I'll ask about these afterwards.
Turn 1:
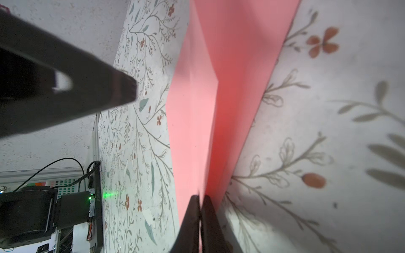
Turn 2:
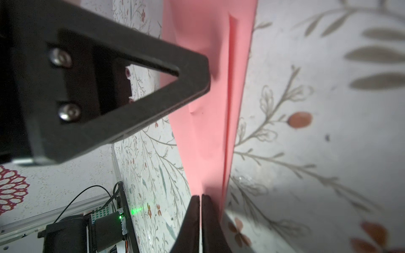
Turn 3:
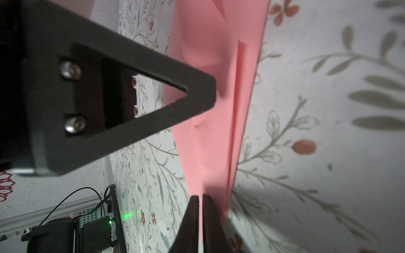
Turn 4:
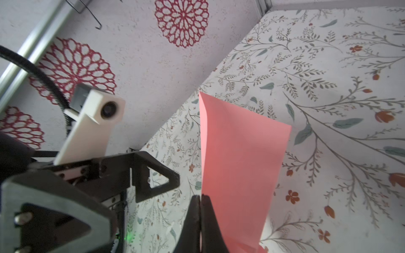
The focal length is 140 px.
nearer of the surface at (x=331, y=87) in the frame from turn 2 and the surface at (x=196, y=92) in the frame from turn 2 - the surface at (x=331, y=87) in the frame from turn 2
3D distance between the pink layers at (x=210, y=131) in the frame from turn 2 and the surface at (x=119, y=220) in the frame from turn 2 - 363 mm
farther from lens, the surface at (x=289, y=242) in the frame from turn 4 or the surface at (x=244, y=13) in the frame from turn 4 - the surface at (x=244, y=13) in the frame from turn 4
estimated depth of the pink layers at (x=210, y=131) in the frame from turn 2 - 89 mm
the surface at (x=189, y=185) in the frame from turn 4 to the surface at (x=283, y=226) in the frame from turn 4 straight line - 188 mm
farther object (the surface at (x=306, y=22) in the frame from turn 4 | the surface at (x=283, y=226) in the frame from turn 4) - the surface at (x=306, y=22) in the frame from turn 4
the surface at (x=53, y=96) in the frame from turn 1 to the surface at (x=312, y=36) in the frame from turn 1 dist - 110 mm
